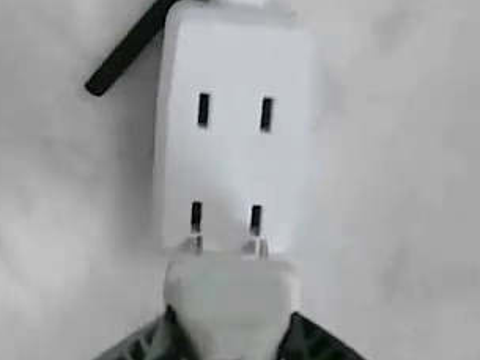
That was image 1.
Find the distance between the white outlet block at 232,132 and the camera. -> Approx. 13.9 centimeters.
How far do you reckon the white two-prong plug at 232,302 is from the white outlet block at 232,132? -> Approx. 3.5 centimeters.
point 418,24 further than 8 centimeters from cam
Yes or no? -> Yes.
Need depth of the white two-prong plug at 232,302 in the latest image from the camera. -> Approx. 12.1 centimeters.
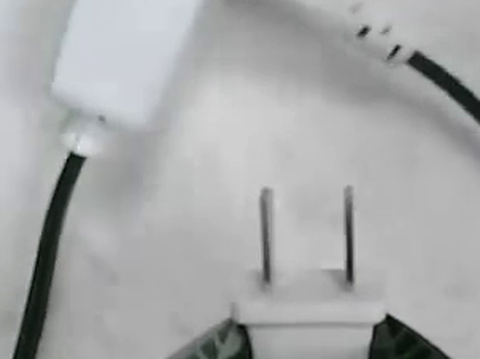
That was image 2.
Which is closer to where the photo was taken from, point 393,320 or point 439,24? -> Point 393,320.
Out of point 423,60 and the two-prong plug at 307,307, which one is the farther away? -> Point 423,60.
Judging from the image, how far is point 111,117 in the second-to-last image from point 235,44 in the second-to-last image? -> Approx. 3.7 centimeters.
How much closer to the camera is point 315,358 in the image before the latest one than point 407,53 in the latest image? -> 3.0 centimeters.
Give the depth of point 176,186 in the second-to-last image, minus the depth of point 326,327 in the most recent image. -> 2.3 centimeters.
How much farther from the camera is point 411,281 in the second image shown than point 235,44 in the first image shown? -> 2.2 centimeters.
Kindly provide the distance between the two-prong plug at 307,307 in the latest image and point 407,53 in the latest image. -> Approx. 5.8 centimeters.
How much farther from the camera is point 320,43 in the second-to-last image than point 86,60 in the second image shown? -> 2.7 centimeters.
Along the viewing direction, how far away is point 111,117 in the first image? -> Approx. 15.6 centimeters.
